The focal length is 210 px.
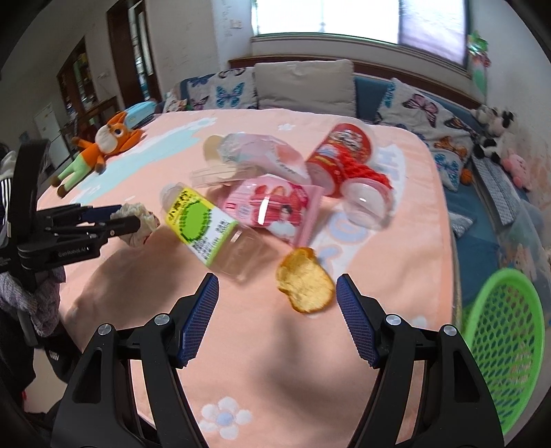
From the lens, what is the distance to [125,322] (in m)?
0.171

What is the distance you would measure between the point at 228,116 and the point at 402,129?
0.487m

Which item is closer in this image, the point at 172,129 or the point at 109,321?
the point at 109,321

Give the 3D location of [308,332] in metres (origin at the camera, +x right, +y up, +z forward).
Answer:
(0.028, -0.098, 0.170)

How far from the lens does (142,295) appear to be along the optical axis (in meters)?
0.196

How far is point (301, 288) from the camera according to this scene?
0.185 metres

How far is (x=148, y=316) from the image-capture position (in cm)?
17.9

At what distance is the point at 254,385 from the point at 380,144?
0.478 metres

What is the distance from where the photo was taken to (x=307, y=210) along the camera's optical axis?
0.230m

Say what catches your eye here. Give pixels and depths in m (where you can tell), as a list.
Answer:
- pink snack packet [275, 206]: 0.228 m
- red noodle cup [340, 151]: 0.258 m
- green mesh basket [506, 344]
- clear plastic dome [368, 203]
- orange peel [305, 287]: 0.184 m

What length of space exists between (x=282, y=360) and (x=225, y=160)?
0.729 feet

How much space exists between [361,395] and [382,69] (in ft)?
5.258

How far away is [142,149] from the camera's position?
47.7 cm

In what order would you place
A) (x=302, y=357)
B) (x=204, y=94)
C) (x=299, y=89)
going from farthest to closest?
(x=204, y=94), (x=299, y=89), (x=302, y=357)

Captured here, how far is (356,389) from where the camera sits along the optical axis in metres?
0.128

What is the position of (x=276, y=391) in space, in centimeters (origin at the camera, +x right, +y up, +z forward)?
(-0.1, -13.9, 13.4)

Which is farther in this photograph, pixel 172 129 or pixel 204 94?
pixel 204 94

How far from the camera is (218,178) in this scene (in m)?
0.239
